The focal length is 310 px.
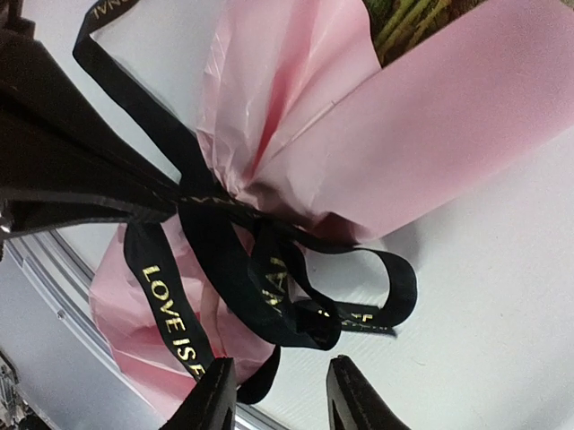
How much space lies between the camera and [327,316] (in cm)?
16.7

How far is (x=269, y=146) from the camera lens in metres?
0.140

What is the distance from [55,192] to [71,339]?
34.5cm

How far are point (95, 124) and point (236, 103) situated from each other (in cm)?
7.5

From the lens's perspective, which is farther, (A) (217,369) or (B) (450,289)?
(B) (450,289)

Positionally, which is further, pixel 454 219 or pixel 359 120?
pixel 454 219

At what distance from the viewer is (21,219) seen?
0.272ft

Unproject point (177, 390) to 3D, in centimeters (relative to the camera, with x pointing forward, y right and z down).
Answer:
(17.2, -6.7, 11.4)

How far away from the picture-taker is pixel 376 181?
122 mm

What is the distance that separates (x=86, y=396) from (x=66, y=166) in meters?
0.441

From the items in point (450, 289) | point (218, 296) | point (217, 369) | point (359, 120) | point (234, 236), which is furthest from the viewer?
point (450, 289)

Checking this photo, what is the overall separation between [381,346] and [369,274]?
0.063 m

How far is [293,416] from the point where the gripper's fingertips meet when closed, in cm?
21.2

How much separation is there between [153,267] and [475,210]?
189 mm

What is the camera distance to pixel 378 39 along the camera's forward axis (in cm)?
13.1

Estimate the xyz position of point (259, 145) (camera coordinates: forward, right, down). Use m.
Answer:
(0.141, -0.010, -0.033)

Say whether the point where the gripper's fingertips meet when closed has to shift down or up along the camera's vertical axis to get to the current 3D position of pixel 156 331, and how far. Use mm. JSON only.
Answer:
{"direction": "down", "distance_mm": 28}

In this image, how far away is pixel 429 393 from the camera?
212mm

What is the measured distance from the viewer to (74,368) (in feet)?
1.042

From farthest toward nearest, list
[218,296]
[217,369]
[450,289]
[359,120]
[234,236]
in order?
[450,289] → [218,296] → [234,236] → [359,120] → [217,369]

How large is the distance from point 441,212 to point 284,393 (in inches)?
7.92

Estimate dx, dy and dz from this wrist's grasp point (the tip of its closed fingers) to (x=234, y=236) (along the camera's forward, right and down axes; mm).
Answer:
(51, -24, -42)

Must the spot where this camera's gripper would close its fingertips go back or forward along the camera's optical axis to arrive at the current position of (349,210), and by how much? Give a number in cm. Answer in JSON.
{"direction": "forward", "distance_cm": 3.5}

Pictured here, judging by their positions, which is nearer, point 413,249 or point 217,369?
point 217,369

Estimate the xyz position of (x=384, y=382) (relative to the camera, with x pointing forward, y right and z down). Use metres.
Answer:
(0.219, 0.085, 0.137)

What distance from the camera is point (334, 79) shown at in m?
0.123

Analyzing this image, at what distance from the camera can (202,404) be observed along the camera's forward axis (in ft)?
0.216
